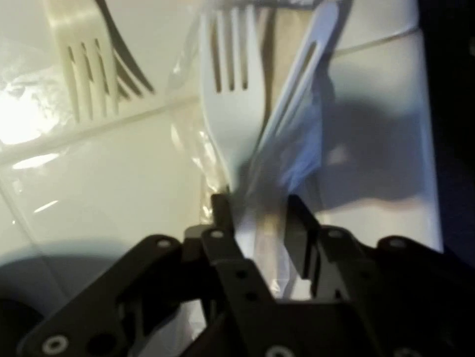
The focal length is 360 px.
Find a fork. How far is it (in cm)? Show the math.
Pixel: (232, 85)
Edge pixels: (202, 102), (265, 95)
Apparent span = sqrt((265 - 202)^2 + (102 - 95)^2) = 63 px
Physical span ≈ 2.6 cm
Distance from the camera = focal length * physical span / apparent span = 360 * 2.6 / 63 = 14.9 cm
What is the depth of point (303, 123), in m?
0.157
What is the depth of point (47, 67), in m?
0.171
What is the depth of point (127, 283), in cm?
10.0
